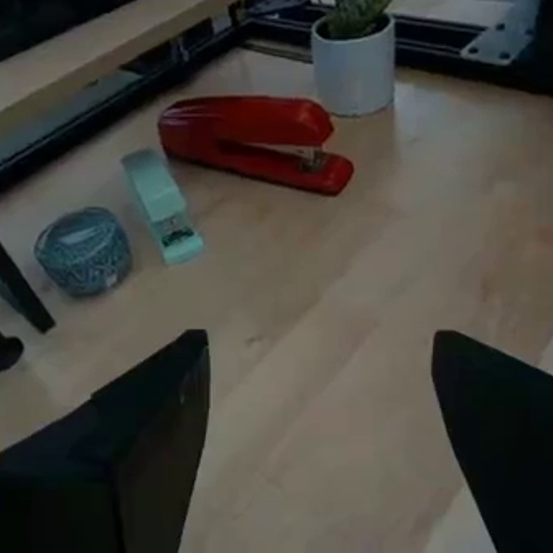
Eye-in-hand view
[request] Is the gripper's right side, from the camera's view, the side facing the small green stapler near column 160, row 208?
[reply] no
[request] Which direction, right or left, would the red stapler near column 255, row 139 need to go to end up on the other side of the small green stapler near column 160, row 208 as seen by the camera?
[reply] left
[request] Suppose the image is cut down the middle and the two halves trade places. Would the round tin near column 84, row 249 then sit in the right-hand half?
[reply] yes
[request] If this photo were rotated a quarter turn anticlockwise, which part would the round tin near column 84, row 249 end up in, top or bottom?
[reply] bottom
